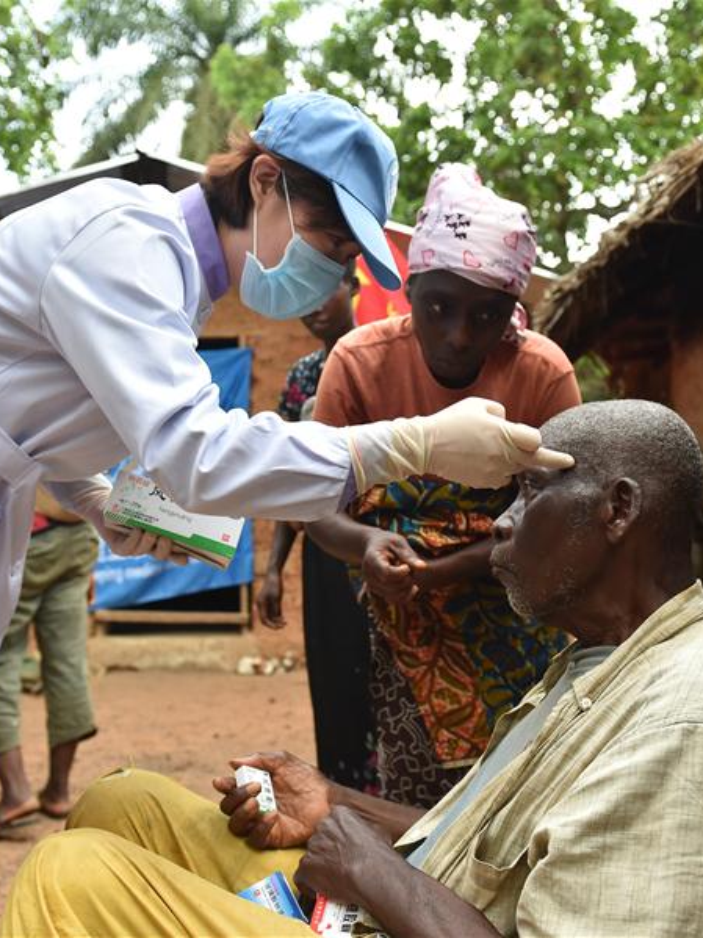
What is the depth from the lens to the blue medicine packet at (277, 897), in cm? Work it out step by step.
Opposite edges: (238, 892), (308, 923)
True size across the view ≈ 13.5 cm
Apparent size = √((308 − 238)² + (923 − 892)²) = 77 px
Focal length ≈ 1180 px
Distance = focal length × true size ÷ apparent size = 1180 × 13.5 ÷ 77 = 206.9 cm
